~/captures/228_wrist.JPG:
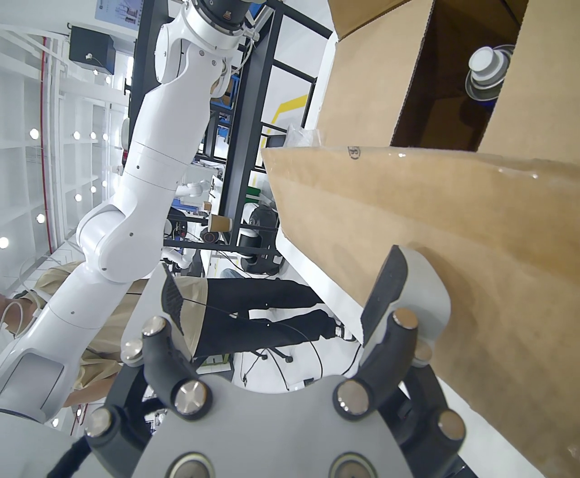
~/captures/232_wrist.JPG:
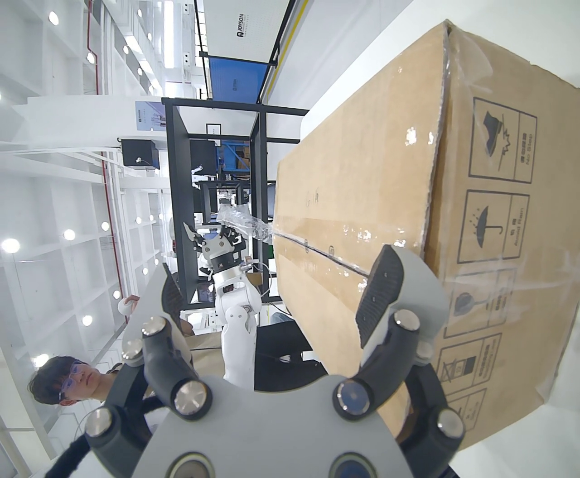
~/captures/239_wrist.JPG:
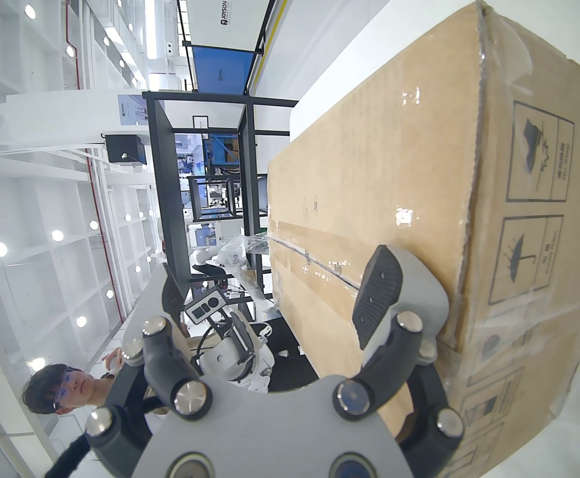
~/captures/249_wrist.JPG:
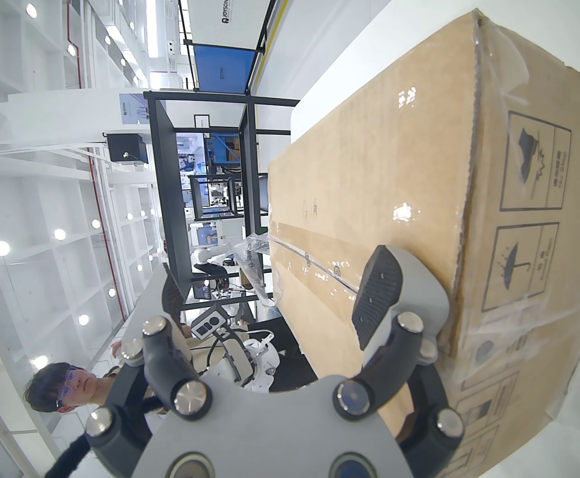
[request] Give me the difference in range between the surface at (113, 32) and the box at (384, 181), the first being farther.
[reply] 133.4 in.
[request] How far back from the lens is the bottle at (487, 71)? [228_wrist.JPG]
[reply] 5.3 in.
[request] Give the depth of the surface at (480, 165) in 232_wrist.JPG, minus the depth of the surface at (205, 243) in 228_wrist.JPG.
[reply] -27.2 in.
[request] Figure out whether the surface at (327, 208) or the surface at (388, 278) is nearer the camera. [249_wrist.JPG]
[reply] The surface at (388, 278).
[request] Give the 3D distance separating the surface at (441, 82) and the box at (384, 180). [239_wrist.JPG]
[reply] 1.8 in.
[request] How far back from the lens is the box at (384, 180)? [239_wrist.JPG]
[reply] 4.2 in.
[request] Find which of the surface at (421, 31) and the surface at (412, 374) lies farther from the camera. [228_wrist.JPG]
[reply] The surface at (421, 31).
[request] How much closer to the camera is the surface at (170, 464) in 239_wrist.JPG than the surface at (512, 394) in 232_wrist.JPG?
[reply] 3.3 in.
